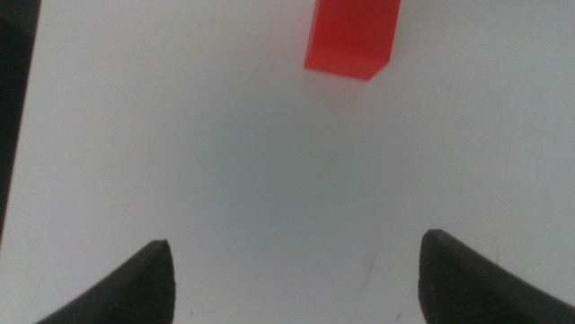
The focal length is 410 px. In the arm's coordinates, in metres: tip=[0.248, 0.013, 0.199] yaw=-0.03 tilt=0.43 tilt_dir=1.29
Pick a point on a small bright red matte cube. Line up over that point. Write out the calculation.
Small bright red matte cube: at (351, 38)
Going straight down, the gripper lands at: (268, 217)
Error right in the image ≈ 0.051 m
Error up in the image ≈ 0.113 m
Image right, in the arm's axes = (cos(yaw), sin(yaw)) = (cos(-0.03), sin(-0.03)) = (1.000, -0.030)
Image up, in the arm's axes = (-sin(yaw), cos(yaw)) = (0.030, 1.000)
Move = error right × image right + error up × image up = 0.051 × (1.000, -0.030) + 0.113 × (0.030, 1.000) = (0.054, 0.111) m
Target = tip + move = (0.248, 0.013) + (0.054, 0.111) = (0.302, 0.124) m
Distance to move = √(0.054² + 0.111²) = 0.123 m
Lined up before moving (within 0.02 m)? 0.123 ≥ 0.02, so no
